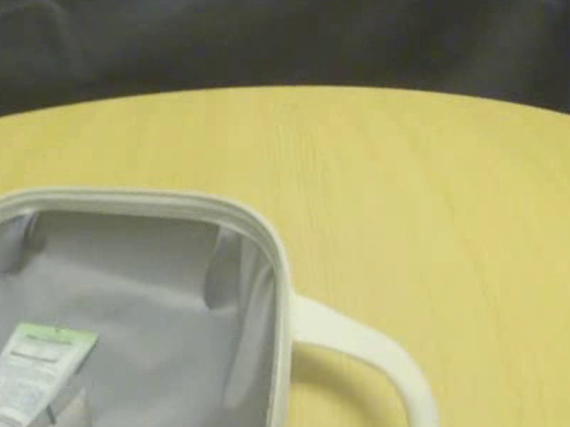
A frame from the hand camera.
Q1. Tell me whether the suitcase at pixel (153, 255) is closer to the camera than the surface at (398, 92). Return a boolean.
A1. true

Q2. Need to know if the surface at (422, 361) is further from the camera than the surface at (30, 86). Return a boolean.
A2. false

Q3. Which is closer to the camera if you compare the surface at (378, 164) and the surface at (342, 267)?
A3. the surface at (342, 267)

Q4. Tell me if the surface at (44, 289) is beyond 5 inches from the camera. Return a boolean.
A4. true

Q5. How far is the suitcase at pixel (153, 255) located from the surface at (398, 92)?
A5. about 18.3 inches

